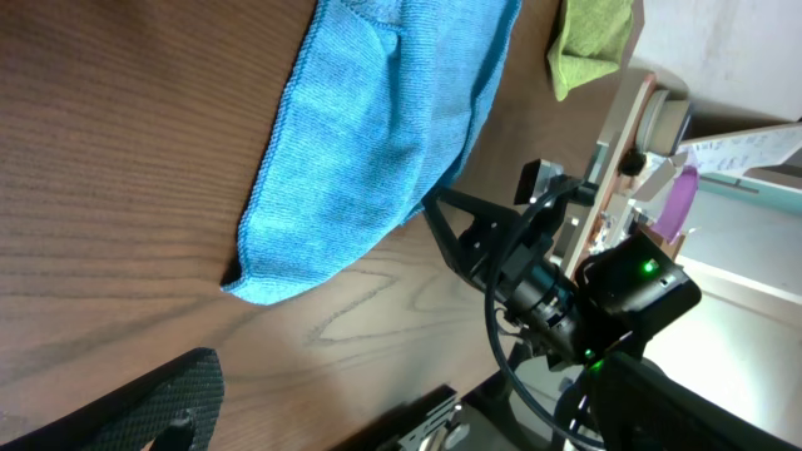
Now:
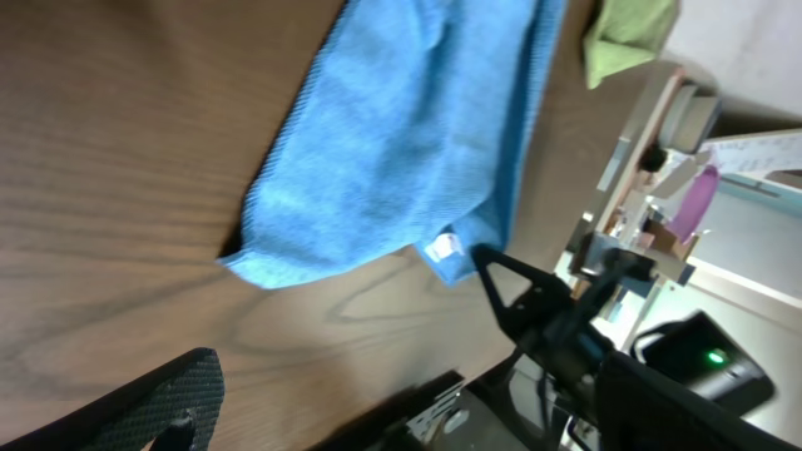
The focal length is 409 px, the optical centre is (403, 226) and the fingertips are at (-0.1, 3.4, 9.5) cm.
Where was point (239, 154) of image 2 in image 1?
[226, 186]
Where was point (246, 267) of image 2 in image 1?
[247, 291]
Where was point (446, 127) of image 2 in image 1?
[421, 125]
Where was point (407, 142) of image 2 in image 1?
[388, 148]
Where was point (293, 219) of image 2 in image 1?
[286, 240]
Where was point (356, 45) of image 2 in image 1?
[321, 71]
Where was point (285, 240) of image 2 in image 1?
[281, 261]
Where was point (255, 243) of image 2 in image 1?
[252, 269]
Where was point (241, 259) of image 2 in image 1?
[242, 286]
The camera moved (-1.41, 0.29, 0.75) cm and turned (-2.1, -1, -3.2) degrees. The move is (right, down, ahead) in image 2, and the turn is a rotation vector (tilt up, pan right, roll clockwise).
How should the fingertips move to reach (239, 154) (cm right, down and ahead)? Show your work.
Match in image 1: (226, 186)
Lens distortion: small
Without the rotation = (226, 186) rotated by (2.1, 1, 3.2) degrees = (237, 162)
Disparity in y = 162 - 154 = 8 px, too small to triangulate
Estimated depth ~ 19.8 cm
Right of the camera = (x - centre x) * depth / focal length = (239 - 403) * 19.8 / 409 = -7.9 cm
Down from the camera = (y - centre y) * depth / focal length = (154 - 226) * 19.8 / 409 = -3.5 cm
From the fingertips = (right, down, depth) - fingertips = (-7.9, -3.5, 19.8) - (-0.1, 3.4, 9.5) = (-7.8, -6.9, 10.3) cm
Is that point where the fingertips would close? no
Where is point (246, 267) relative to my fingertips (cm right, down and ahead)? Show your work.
Match in image 1: (247, 291)
Lens distortion: small
Without the rotation = (247, 291) rotated by (2.1, 1, 3.2) degrees = (253, 267)
Disparity in x = 253 - 246 = 7 px, too small to triangulate
Estimated depth ~ 21.7 cm
Right of the camera = (x - centre x) * depth / focal length = (246 - 403) * 21.7 / 409 = -8.3 cm
Down from the camera = (y - centre y) * depth / focal length = (267 - 226) * 21.7 / 409 = 2.2 cm
From the fingertips = (right, down, depth) - fingertips = (-8.3, 2.2, 21.7) - (-0.1, 3.4, 9.5) = (-8.2, -1.2, 12.2) cm
Is that point where the fingertips would close? no
